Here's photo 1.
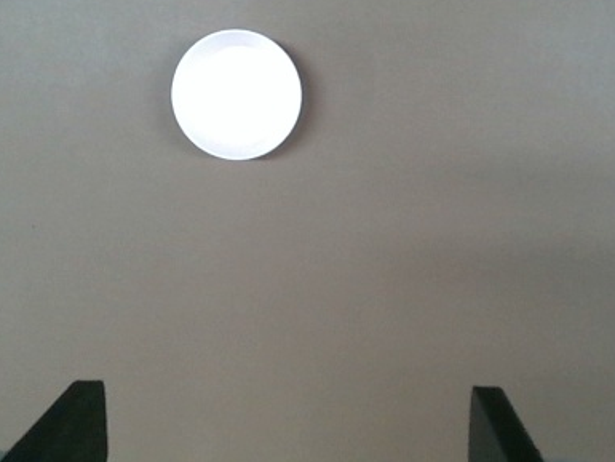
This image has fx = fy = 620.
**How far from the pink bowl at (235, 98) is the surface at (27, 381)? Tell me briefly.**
They're about 38.3 centimetres apart.

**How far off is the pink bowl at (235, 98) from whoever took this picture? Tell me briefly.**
Roughly 60.0 centimetres.

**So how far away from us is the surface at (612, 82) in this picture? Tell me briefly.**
About 59.8 centimetres.

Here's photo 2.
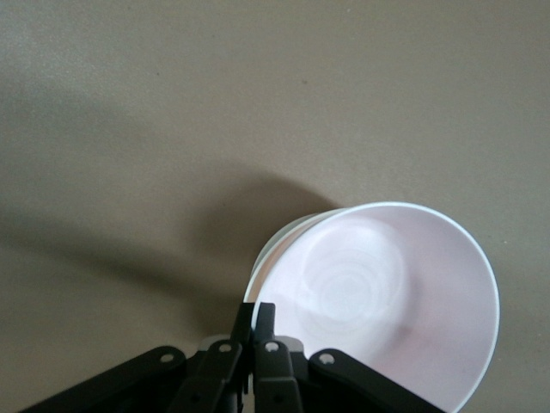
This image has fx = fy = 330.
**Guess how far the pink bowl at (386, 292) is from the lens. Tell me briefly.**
About 20.2 centimetres from the camera.

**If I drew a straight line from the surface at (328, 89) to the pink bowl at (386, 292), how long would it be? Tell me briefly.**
It comes to 13.0 centimetres.

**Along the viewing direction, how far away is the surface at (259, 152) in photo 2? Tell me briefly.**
Close to 20.2 centimetres.

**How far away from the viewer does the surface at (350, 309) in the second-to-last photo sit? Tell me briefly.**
Approximately 65.9 centimetres.

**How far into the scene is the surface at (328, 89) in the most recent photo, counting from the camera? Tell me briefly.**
About 20.5 centimetres from the camera.

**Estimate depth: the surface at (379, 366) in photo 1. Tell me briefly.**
67.1 centimetres, roughly.

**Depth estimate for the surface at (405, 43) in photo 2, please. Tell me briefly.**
Around 21.2 centimetres.

